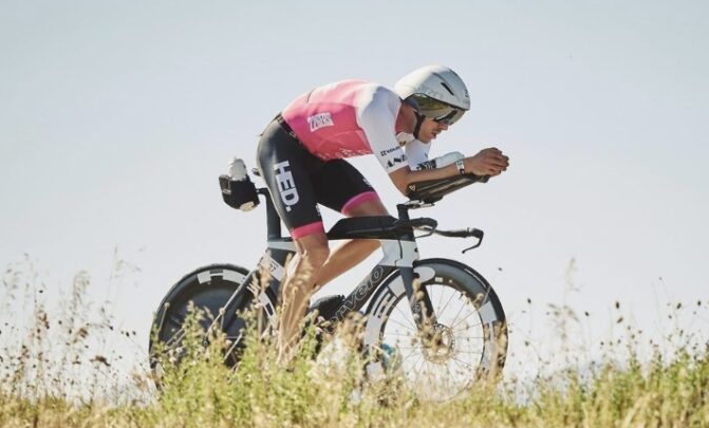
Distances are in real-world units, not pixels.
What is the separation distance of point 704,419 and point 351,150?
5699mm

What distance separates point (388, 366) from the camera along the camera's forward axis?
13.8 m

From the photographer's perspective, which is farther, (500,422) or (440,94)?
(440,94)

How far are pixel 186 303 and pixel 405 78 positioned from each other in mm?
3708

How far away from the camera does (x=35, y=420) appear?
1311cm

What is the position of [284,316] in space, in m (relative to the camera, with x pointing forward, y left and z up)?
(14.75, 0.51, -0.74)

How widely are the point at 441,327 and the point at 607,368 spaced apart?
3.38 metres

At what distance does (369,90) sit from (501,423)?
158 inches

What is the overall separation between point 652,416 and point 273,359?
3284 millimetres

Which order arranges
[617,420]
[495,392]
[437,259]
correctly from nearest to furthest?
[617,420], [495,392], [437,259]

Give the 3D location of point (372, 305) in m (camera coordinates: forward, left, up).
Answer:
(14.67, -0.13, -0.66)

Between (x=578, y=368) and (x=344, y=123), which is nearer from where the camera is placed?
(x=578, y=368)

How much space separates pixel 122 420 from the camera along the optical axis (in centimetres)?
1149

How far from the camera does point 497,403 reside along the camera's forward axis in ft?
39.0

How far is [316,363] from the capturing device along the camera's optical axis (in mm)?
11282

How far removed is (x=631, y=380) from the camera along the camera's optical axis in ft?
33.5

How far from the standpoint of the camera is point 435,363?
42.2ft

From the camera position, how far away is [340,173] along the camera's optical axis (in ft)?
51.6

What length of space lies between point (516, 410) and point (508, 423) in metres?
0.81

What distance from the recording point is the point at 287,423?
34.0 feet

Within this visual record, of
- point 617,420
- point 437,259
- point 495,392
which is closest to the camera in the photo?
point 617,420

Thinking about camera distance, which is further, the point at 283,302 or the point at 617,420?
the point at 283,302

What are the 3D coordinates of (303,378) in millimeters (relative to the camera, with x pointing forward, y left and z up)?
(11048, 276, -896)
